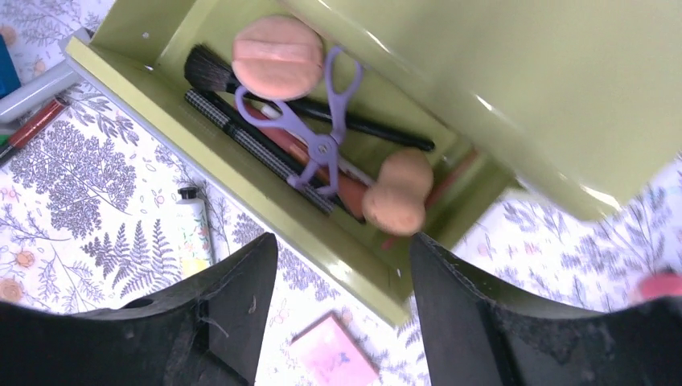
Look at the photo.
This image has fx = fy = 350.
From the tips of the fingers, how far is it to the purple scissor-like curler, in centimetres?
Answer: 8.6
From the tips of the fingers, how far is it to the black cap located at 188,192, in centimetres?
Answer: 21.6
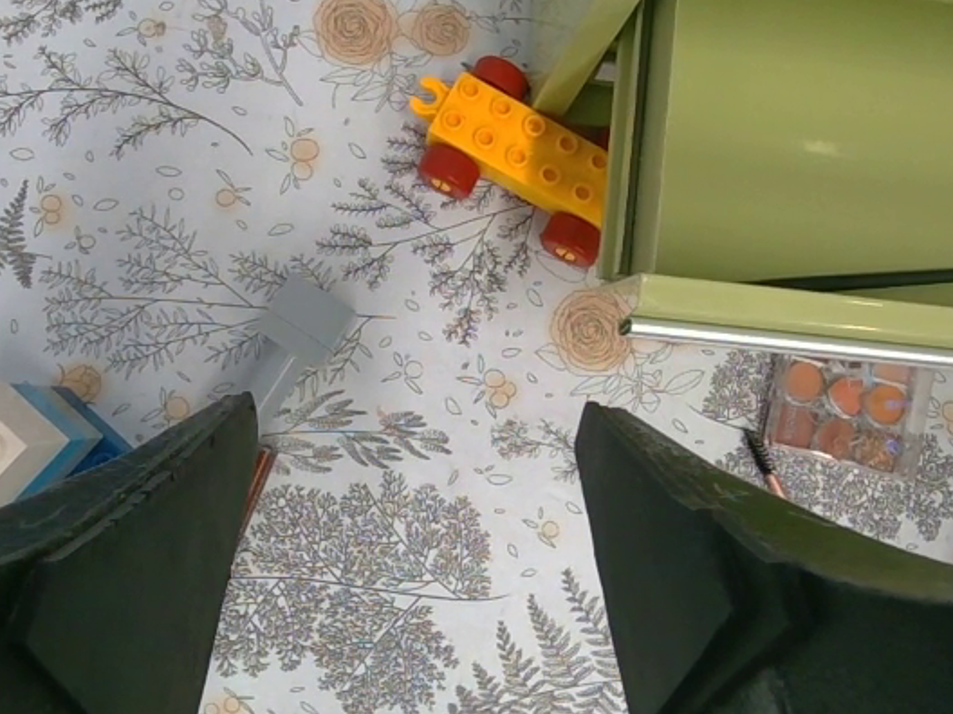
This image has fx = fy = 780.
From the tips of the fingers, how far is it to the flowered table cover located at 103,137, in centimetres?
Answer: 27.3
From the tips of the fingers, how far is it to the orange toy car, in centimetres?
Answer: 21.4
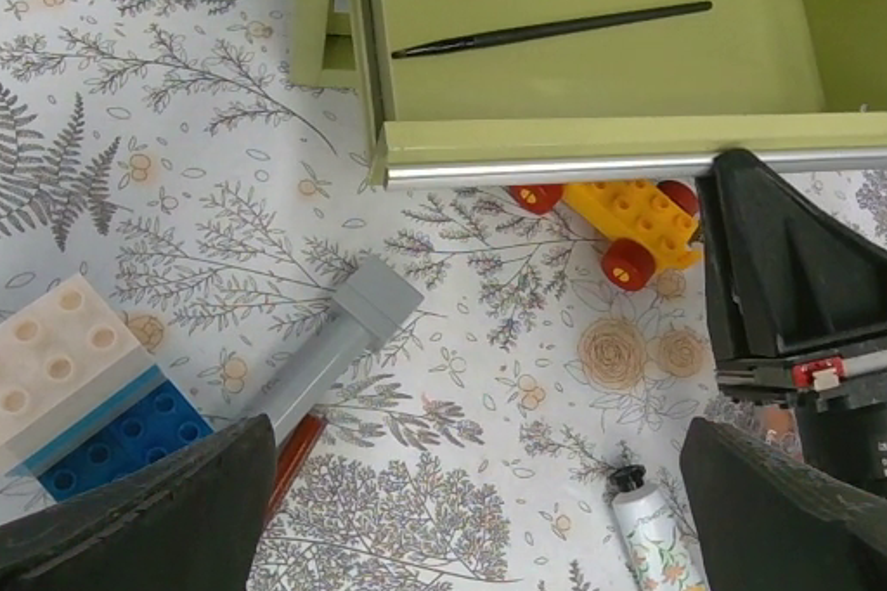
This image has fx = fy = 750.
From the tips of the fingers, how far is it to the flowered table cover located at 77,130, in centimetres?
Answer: 30.1
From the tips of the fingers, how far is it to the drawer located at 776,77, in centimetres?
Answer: 29.9
